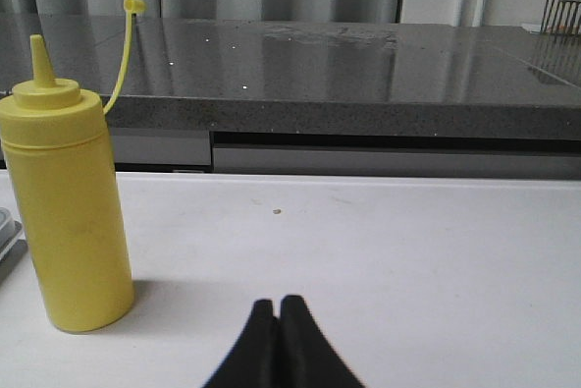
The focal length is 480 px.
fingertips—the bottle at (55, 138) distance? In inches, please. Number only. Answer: 8.8
